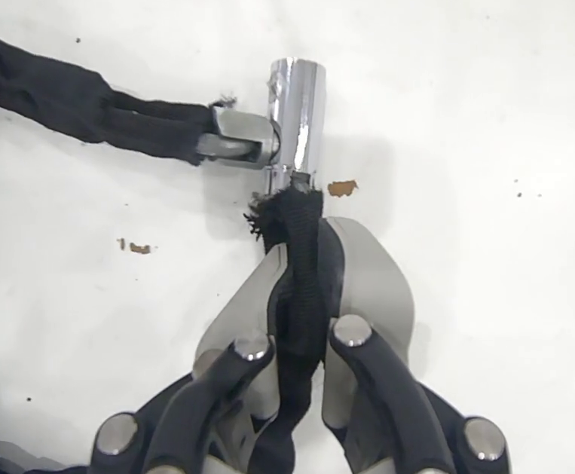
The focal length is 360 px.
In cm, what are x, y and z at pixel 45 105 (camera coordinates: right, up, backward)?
(-8.1, 4.3, -12.2)

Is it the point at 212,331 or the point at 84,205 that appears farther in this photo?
the point at 84,205

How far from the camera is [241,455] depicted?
81 mm

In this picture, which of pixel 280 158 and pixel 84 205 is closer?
pixel 280 158

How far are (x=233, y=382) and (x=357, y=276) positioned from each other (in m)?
0.036

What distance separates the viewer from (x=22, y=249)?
0.144 meters

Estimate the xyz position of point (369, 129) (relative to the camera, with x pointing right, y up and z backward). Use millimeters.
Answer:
(28, 38, -128)

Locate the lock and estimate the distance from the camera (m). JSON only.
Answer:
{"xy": [298, 117], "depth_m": 0.112}

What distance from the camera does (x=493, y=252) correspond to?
13.0cm

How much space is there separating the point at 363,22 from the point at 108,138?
95mm

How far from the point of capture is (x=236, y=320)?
0.305ft

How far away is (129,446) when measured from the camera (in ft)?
0.223

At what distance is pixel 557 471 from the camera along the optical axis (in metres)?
0.138

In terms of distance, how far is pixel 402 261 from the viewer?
0.436ft

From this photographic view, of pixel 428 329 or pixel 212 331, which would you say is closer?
pixel 212 331

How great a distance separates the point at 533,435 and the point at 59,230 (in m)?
0.208

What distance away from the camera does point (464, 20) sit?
0.121m

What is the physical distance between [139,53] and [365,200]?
0.317 ft
